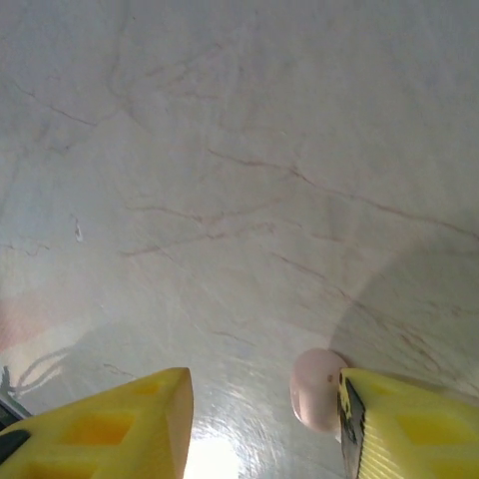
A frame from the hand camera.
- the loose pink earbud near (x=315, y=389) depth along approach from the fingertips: 0.7 centimetres.
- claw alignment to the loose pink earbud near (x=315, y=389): 1.3 centimetres to the right, then 0.8 centimetres down.
